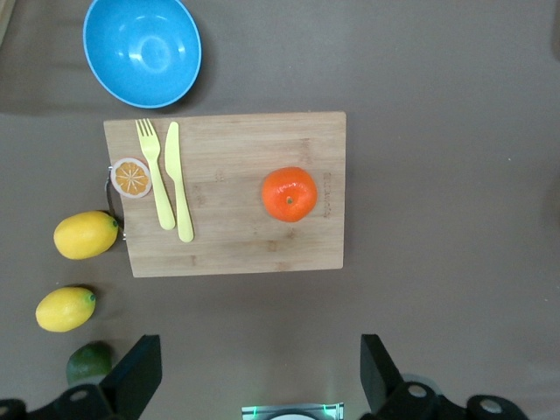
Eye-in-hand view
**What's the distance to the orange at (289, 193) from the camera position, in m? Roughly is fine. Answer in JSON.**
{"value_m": 0.44}

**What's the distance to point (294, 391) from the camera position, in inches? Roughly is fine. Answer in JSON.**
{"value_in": 24}

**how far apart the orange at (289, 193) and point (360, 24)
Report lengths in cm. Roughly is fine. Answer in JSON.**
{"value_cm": 24}

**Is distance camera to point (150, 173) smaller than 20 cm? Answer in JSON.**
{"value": false}

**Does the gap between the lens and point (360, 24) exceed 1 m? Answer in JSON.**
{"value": false}

